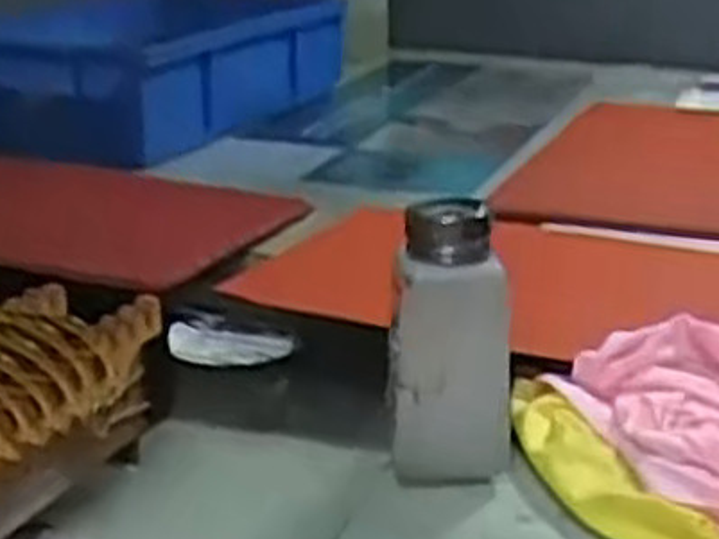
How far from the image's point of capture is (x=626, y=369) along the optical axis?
655 mm

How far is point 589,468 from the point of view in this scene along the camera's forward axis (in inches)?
23.16

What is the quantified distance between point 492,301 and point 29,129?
632 millimetres

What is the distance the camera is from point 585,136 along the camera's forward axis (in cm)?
114.5

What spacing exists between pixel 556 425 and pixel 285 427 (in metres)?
0.146

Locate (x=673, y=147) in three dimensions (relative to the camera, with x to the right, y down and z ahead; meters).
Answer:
(0.294, -0.114, 1.203)

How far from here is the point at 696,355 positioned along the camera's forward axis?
65.0 centimetres

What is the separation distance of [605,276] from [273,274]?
0.235 m

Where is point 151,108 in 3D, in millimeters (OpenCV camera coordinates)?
(-172, -134, 1076)

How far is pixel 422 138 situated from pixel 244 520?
70.0 cm

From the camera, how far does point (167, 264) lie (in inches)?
40.22

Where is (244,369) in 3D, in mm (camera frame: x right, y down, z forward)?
(-66, 58, 750)

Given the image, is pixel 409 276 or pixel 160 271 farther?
pixel 160 271

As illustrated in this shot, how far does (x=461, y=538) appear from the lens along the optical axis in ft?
1.827

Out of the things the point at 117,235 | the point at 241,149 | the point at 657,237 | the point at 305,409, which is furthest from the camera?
the point at 241,149

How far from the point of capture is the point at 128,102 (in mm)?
1069

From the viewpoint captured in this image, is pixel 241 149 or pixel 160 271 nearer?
pixel 160 271

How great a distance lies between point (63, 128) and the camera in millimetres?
1094

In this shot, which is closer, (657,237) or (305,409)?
(305,409)

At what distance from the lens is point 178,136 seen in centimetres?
110.0

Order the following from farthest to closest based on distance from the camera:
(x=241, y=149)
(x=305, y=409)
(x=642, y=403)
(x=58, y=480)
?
(x=241, y=149) → (x=305, y=409) → (x=642, y=403) → (x=58, y=480)

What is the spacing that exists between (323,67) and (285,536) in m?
0.856

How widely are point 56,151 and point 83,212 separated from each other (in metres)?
0.111
